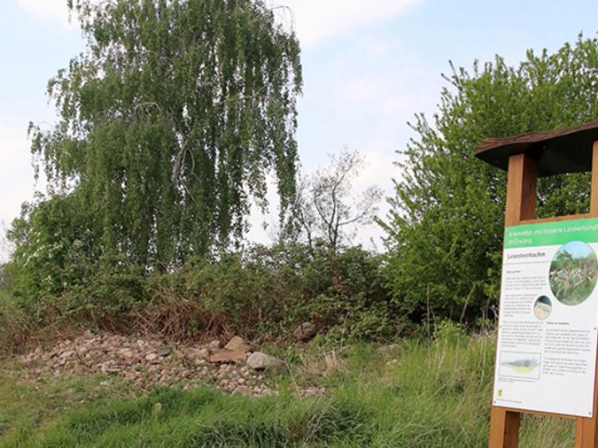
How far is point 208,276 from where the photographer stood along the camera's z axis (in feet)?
34.5

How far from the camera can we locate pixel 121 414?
5.24 meters

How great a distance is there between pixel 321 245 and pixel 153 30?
768 cm

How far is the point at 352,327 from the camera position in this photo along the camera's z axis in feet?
30.7

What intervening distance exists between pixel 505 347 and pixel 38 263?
11938 millimetres

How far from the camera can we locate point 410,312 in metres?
10.2

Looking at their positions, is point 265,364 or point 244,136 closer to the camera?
point 265,364

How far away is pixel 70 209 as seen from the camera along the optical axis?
14875 millimetres

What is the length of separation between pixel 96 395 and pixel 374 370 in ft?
9.49

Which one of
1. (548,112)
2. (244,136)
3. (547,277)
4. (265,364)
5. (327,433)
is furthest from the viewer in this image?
(244,136)

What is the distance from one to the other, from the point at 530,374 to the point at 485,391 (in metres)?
2.23

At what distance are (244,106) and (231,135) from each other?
75 centimetres

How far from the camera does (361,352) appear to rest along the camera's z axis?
808cm

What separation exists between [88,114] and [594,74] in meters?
11.0

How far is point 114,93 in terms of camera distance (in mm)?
15356

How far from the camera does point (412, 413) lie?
4.86m

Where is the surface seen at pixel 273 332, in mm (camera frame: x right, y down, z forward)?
(-391, 1639, 9900)

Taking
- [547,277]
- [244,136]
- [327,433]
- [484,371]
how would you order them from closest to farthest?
[547,277]
[327,433]
[484,371]
[244,136]

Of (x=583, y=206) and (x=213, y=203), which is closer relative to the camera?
(x=583, y=206)

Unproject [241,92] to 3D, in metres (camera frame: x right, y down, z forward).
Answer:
(-1.45, -3.30, 16.38)

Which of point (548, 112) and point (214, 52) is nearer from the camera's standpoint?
point (548, 112)

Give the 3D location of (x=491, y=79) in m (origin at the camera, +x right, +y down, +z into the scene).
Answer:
(2.89, -2.19, 10.08)

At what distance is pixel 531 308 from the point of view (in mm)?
3617
